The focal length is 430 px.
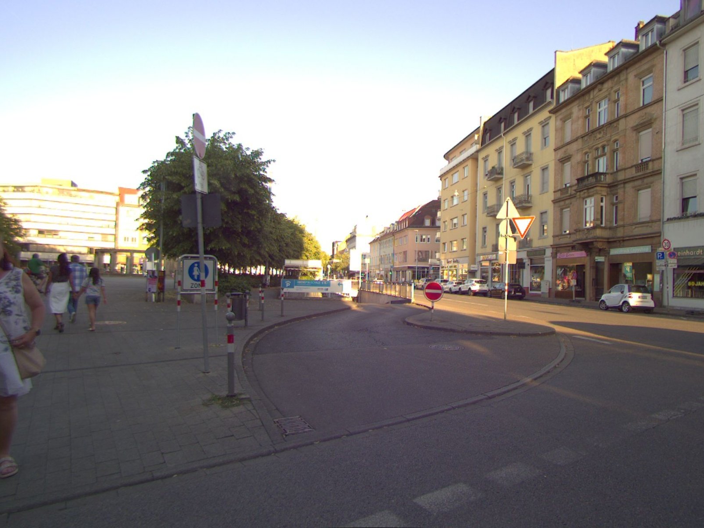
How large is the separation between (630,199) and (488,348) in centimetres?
2547

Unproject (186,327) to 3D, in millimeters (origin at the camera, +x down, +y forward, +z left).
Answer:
(1494, 10766, 4012)

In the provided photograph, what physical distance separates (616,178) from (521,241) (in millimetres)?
13395

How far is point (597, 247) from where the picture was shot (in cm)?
3123

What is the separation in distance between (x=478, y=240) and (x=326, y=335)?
44.9 metres

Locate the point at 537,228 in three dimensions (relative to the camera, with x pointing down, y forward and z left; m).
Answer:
(-3.18, 39.35, -17.24)

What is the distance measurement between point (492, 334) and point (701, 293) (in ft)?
65.0

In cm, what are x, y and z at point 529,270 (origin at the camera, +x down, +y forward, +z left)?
(61, 4137, -1733)

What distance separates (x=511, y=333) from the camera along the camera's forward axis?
11.5 m

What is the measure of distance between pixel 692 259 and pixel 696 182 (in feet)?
14.4

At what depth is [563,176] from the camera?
118 feet

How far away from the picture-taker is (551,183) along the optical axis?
37.5 m

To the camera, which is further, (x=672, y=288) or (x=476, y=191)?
(x=476, y=191)

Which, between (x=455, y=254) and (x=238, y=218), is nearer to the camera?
(x=238, y=218)

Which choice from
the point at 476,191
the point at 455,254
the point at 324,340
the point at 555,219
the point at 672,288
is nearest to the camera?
the point at 324,340

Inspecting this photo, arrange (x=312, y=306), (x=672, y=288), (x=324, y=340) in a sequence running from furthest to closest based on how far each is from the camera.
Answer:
(x=672, y=288)
(x=312, y=306)
(x=324, y=340)

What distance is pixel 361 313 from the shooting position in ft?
52.9

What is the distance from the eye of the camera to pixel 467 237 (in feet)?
182

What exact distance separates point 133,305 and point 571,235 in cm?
3187

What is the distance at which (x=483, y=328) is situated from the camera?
11.8 m

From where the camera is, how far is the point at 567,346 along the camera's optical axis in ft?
33.0

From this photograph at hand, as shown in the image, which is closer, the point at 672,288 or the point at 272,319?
the point at 272,319

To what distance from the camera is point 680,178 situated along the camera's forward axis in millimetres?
24671
